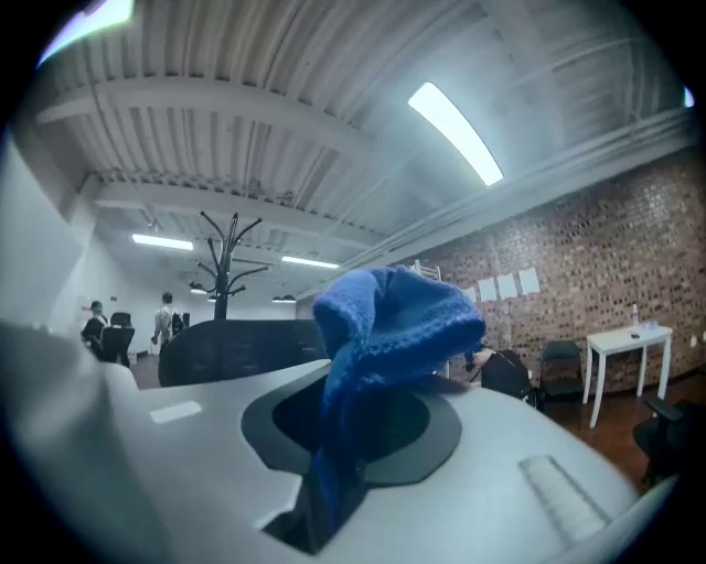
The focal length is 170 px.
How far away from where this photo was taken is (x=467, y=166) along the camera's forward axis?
157.1cm

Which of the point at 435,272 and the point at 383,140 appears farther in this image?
the point at 435,272

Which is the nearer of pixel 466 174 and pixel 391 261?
pixel 466 174

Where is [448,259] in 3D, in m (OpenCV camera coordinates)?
(1.454, -0.320, 2.369)

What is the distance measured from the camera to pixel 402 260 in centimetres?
312.2

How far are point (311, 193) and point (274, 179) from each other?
21.91 inches

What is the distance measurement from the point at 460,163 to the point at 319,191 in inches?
73.79

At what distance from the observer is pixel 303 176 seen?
1.889 m

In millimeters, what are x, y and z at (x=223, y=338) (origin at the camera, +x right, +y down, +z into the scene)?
(-193, 87, 201)

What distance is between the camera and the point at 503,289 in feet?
5.566

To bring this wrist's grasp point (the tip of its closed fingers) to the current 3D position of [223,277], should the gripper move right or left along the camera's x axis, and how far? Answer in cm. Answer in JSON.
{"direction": "left", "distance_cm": 55.1}

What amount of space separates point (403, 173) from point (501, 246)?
1.570 metres

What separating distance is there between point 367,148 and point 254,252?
374.9cm

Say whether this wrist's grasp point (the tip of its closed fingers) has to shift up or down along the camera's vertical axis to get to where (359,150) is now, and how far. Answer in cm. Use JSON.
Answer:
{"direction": "up", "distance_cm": 125.0}

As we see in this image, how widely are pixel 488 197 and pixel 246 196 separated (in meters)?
3.327

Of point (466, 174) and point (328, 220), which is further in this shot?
point (328, 220)

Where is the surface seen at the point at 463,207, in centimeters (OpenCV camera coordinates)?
(146.1, -96.9, 188.9)

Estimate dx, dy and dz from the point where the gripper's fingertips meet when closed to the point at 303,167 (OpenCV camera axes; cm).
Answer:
(-60.3, -141.0, 164.1)

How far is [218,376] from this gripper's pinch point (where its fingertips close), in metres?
0.195

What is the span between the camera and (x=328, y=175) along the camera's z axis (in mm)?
1898

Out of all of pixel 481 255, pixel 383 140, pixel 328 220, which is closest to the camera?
pixel 383 140

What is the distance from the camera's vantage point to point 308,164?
5.597ft

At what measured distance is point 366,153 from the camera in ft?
4.409

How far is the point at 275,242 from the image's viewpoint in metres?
3.581

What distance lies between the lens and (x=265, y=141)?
1.317m

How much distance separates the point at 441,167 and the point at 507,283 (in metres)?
1.659

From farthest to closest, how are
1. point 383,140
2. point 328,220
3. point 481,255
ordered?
1. point 328,220
2. point 481,255
3. point 383,140
